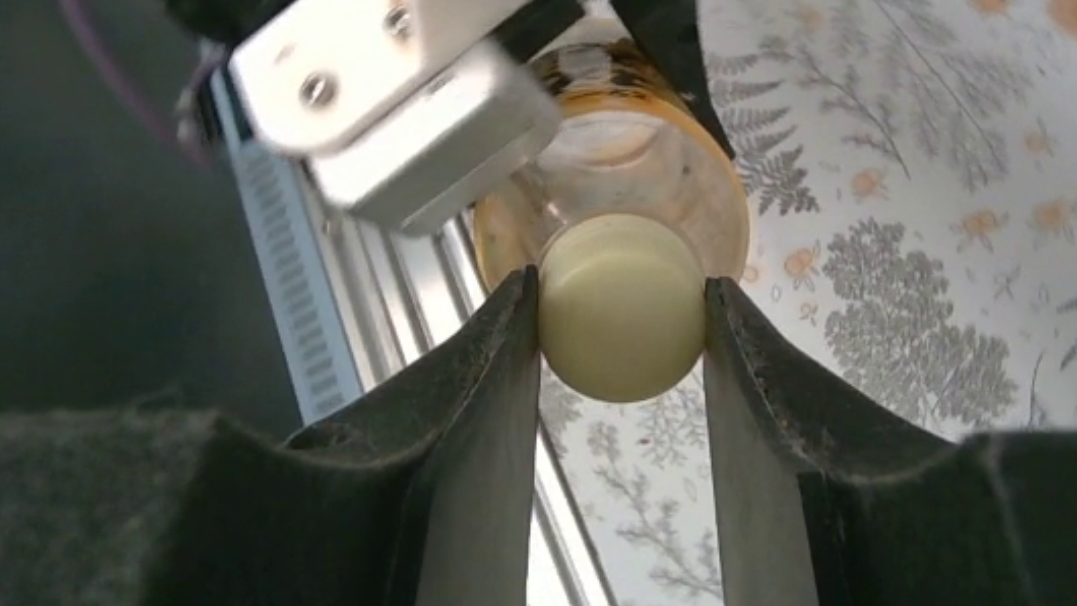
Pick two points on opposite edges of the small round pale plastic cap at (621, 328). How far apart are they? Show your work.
True size ≈ 3.2 cm
Edges: (621, 216), (621, 401)
Size in the image = 401 - 216 = 185 px
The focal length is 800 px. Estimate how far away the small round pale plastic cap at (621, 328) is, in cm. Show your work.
Distance from the camera = focal length × true size / size in the image = 800 × 3.2 / 185 = 13.8 cm
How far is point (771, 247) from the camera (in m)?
0.44
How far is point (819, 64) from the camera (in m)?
0.47
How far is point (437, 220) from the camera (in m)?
0.16
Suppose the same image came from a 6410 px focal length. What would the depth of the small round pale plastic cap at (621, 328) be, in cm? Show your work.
Distance from the camera = focal length × true size / size in the image = 6410 × 3.2 / 185 = 110.9 cm
